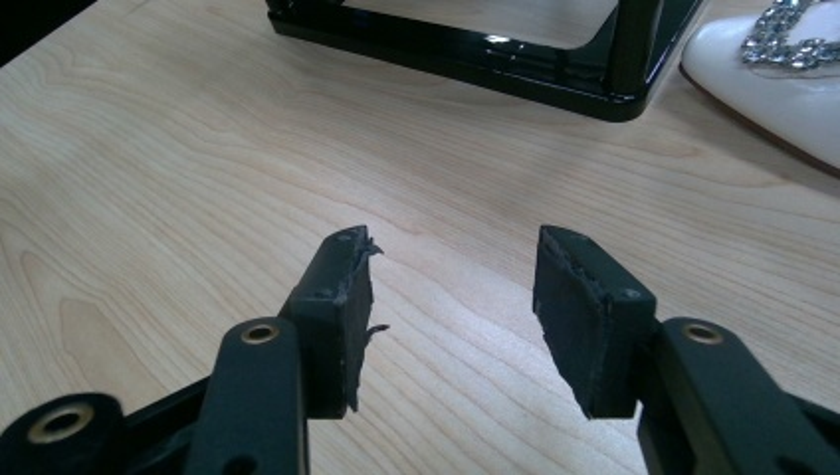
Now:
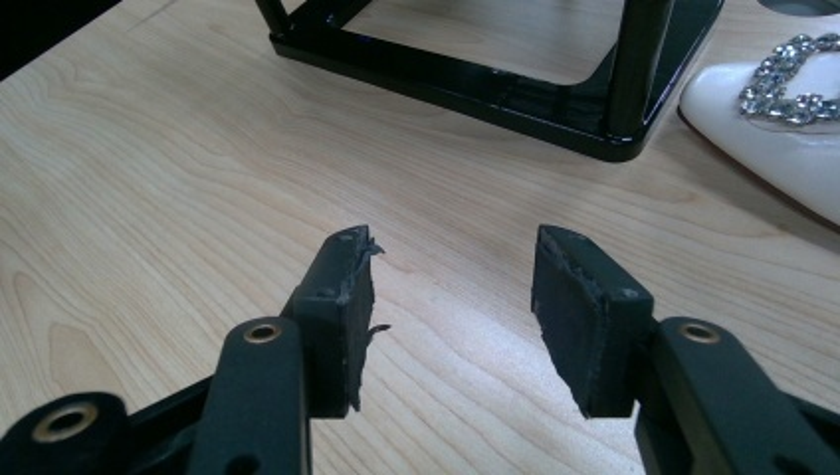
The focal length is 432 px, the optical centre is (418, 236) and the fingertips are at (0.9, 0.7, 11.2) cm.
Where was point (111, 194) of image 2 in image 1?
[115, 173]
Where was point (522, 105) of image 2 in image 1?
[524, 70]
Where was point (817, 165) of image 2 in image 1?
[821, 111]
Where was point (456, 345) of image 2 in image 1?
[467, 300]
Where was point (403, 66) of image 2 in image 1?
[403, 37]
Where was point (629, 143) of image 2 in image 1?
[631, 101]
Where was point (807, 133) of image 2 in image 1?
[809, 78]
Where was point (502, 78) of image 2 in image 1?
[503, 45]
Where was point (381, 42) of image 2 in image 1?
[380, 15]
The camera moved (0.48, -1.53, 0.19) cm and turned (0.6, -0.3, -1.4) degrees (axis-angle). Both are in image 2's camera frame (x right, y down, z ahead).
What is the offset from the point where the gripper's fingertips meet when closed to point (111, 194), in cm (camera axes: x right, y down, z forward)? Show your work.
In image 1: (115, 173)
Lens distortion: small
With the camera's turn undone = (115, 173) rotated by (-0.6, 0.3, 1.4) degrees = (120, 171)
Shift in y = 171 - 194 = -23 px
Pixels from centre = 171 - 236 = -65 px
Depth = (focal length × move down - pixels from centre × move ahead) / shift = (432 × (-1.53) - (-65) × 0.19) / (-23) = (-660.96 - (-12.35)) / (-23) = -648.61 / (-23) = 28.2 cm
Right of the camera ≈ -20.3 cm
Down from the camera ≈ -2.8 cm
Offset = (right, down, depth) - fingertips = (-20.3, -2.8, 28.2) - (0.9, 0.7, 11.2) = (-21.2, -3.5, 17.0) cm
Between the fingers? no
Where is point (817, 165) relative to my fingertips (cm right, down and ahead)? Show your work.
In image 1: (821, 111)
Lens distortion: small
With the camera's turn undone = (821, 111) rotated by (-0.6, 0.3, 1.4) degrees = (827, 125)
Shift in y = 125 - 165 = -40 px
Pixels from centre = 125 - 236 = -111 px
Depth = (focal length × move down - pixels from centre × move ahead) / shift = (432 × (-1.53) - (-111) × 0.19) / (-40) = (-660.96 - (-21.09)) / (-40) = -639.87 / (-40) = 16.0 cm
Right of the camera = (x - centre x) × depth / focal length = (817 - 418) × 16.0 / 432 = 14.8 cm
Down from the camera = (y - centre y) × depth / focal length = (165 - 236) × 16.0 / 432 = -2.6 cm
Offset = (right, down, depth) - fingertips = (14.8, -2.6, 16.0) - (0.9, 0.7, 11.2) = (13.9, -3.3, 4.8) cm
Between the fingers? no
